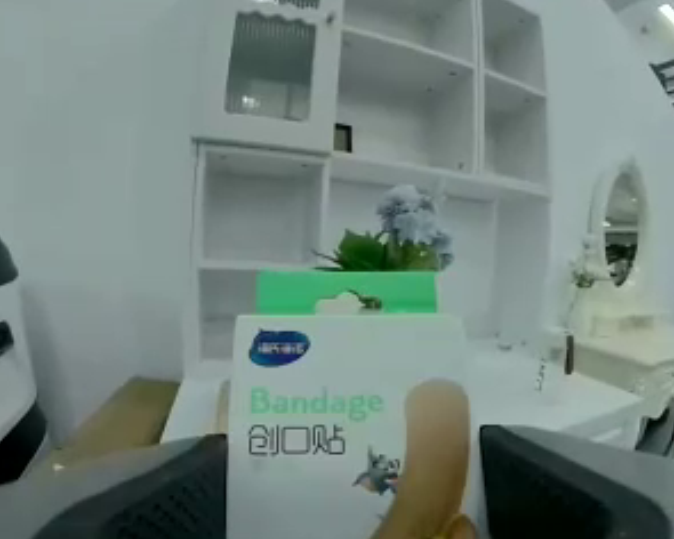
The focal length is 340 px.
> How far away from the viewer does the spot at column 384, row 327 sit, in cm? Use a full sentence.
Relative to the camera, the spot at column 384, row 327 sits at a depth of 9.6 cm.
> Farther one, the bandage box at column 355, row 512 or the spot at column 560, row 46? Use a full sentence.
Between the bandage box at column 355, row 512 and the spot at column 560, row 46, the one lying at greater depth is the spot at column 560, row 46.
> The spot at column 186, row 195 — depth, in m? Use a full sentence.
The spot at column 186, row 195 lies at roughly 0.674 m from the camera.
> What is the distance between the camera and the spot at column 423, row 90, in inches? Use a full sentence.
In camera coordinates, the spot at column 423, row 90 has a depth of 39.9 in.
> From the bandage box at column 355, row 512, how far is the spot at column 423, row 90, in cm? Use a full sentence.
Measured in 3D, the distance from the bandage box at column 355, row 512 to the spot at column 423, row 90 is 116.7 cm.
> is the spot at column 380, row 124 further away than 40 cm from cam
Yes
